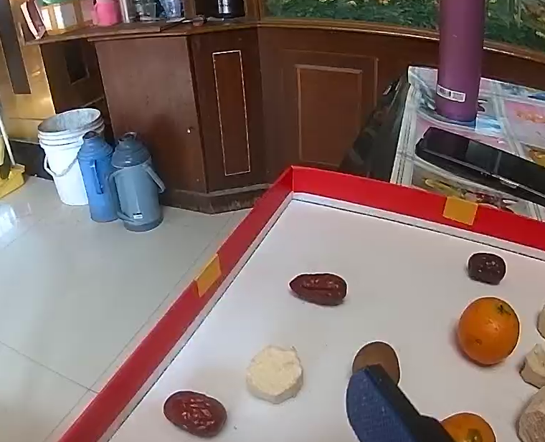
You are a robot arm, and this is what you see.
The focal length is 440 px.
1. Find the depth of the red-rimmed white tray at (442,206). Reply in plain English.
Along the camera's viewing axis, the red-rimmed white tray at (442,206) is 30.7 cm out.
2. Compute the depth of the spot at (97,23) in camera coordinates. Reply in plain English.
Measured from the camera, the spot at (97,23) is 156.6 cm away.
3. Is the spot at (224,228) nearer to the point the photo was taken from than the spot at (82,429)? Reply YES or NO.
NO
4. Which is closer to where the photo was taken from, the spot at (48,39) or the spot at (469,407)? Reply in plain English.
Comparing how far the spot at (48,39) and the spot at (469,407) are from the camera, the nearer is the spot at (469,407).
